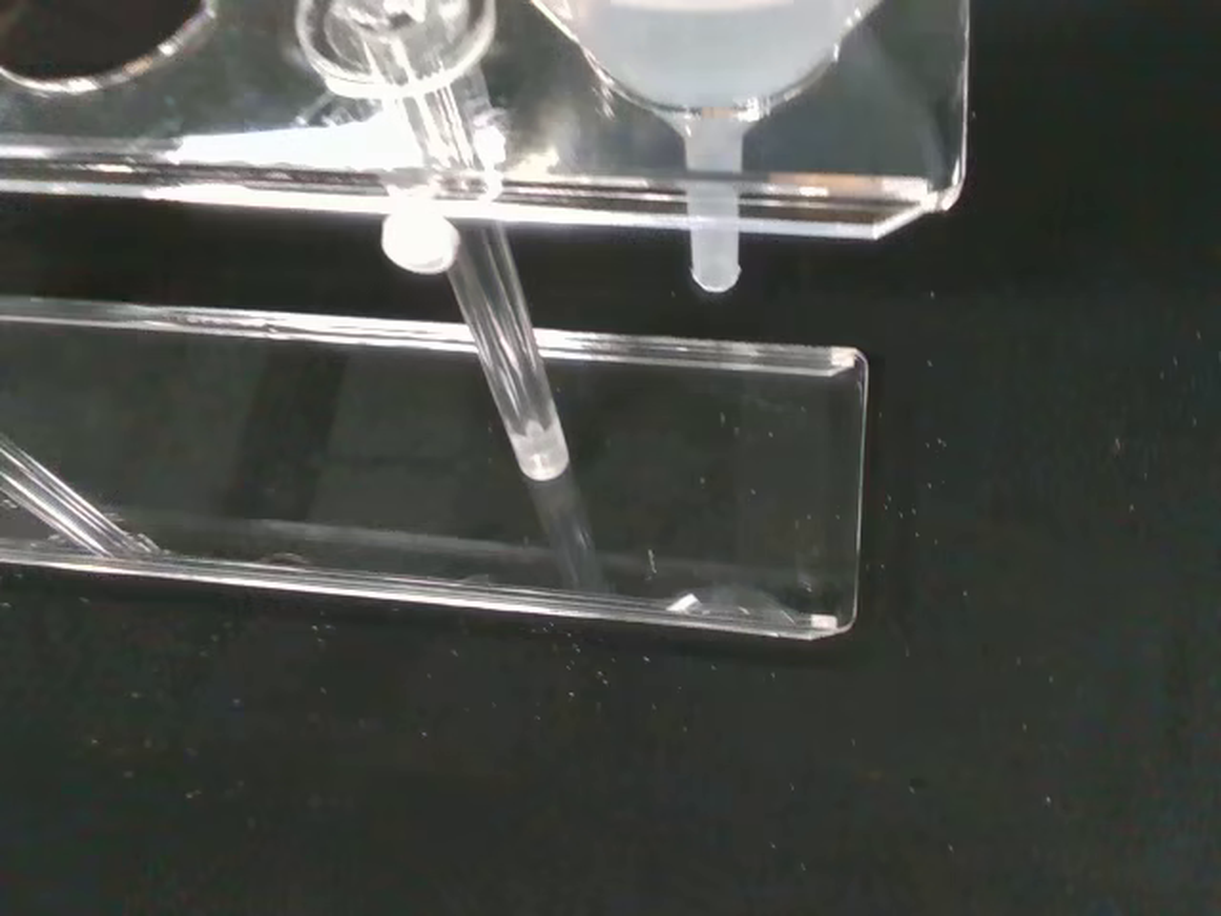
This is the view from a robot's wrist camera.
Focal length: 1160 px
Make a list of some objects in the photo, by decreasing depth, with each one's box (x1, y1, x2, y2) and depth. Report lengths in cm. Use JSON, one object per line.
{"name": "clear glass tube", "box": [0, 435, 156, 557], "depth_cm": 38.6}
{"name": "clear acrylic rack", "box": [0, 0, 969, 639], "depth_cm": 37.4}
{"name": "clear glass tube", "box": [448, 227, 569, 481], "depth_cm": 27.4}
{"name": "translucent plastic funnel", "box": [534, 0, 880, 292], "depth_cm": 17.9}

